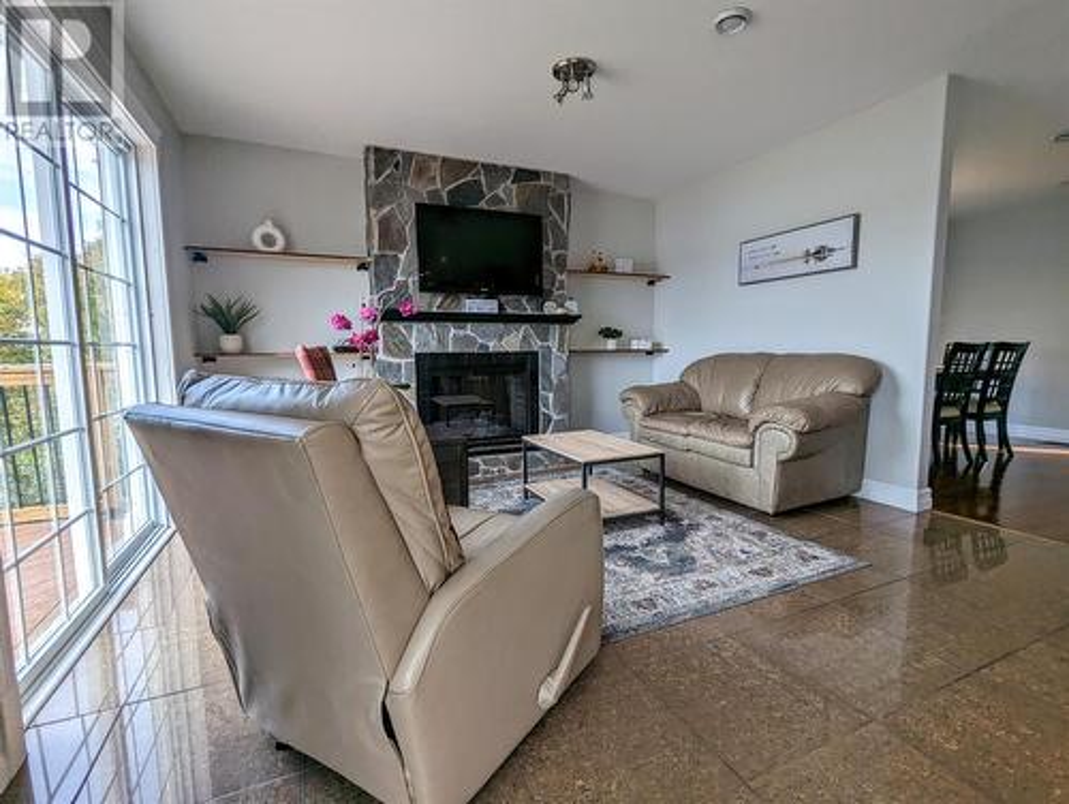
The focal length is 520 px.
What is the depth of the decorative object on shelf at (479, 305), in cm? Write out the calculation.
Endpoints: (464, 305), (500, 306)
Real size ≈ 29.3 cm
Size in the image = √((500 − 464)² + (306 − 305)²) = 36 px
Depth = focal length × real size / size in the image = 520 × 29.3 / 36 = 423.2 cm
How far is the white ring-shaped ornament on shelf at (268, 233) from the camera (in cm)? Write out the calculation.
Endpoints: (250, 236), (286, 236)
Real size ≈ 25.9 cm
Size in the image = 286 − 250 = 36 px
Depth = focal length × real size / size in the image = 520 × 25.9 / 36 = 374.1 cm
